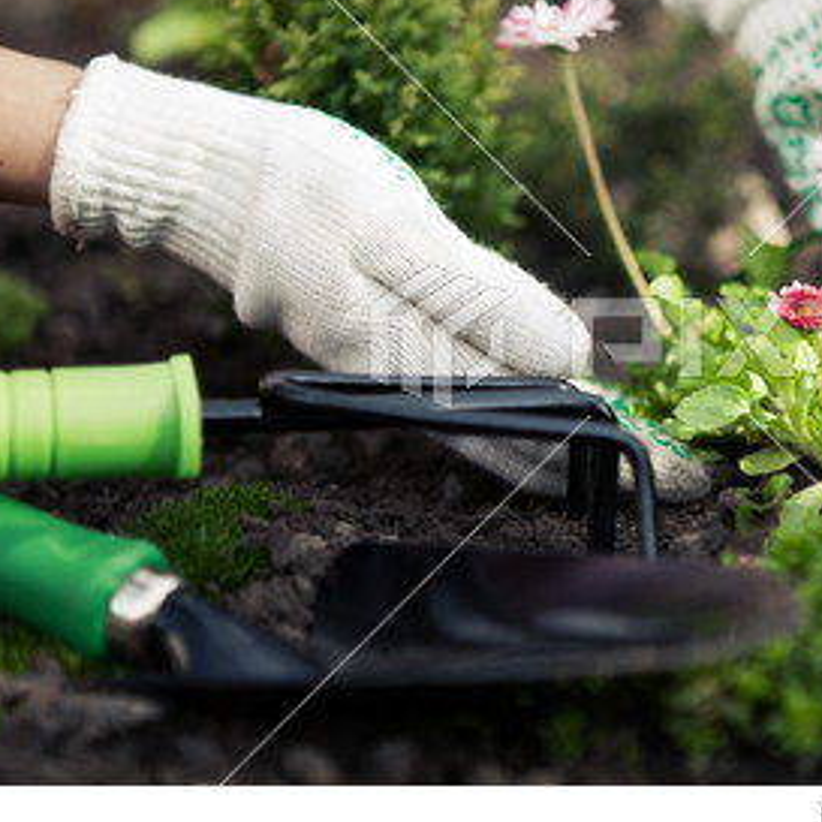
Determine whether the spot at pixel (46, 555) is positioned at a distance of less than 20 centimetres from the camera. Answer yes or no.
No
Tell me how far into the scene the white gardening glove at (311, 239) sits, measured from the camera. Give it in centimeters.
The depth is 65.3 centimetres.
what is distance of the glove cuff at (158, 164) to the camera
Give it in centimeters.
Close to 66.3 centimetres.
